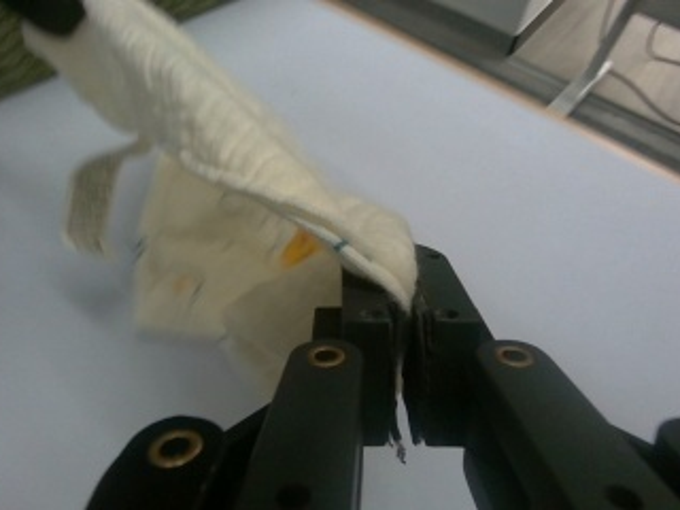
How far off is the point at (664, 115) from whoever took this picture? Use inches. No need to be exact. 56
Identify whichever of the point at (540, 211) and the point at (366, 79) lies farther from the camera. point at (366, 79)
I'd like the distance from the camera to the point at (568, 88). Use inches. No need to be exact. 57
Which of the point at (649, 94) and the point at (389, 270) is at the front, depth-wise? point at (389, 270)
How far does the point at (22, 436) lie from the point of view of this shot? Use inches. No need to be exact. 9
